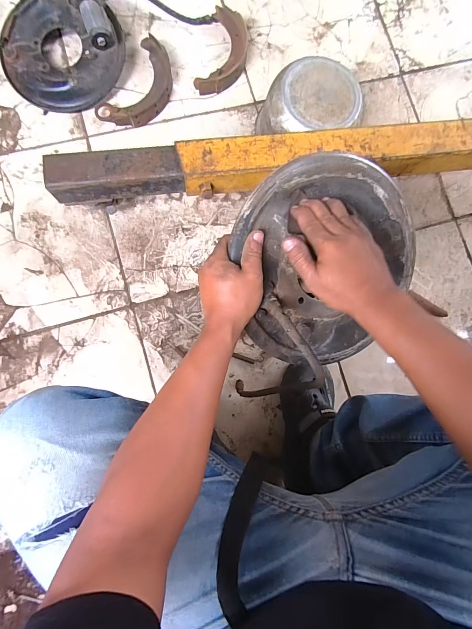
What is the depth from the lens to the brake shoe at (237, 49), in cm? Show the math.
Edges: (229, 7), (202, 95)
True size across the view ≈ 21.8 cm
Apparent size = √((229 − 202)² + (95 − 7)²) = 92 px
Focal length ≈ 320 px
Distance = focal length × true size / apparent size = 320 × 21.8 / 92 = 75.8 cm
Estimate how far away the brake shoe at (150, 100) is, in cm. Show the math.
Edges: (155, 37), (100, 120)
True size across the view ≈ 22.7 cm
Apparent size = √((155 − 100)² + (120 − 37)²) = 100 px
Distance = focal length × true size / apparent size = 320 × 22.7 / 100 = 72.6 cm
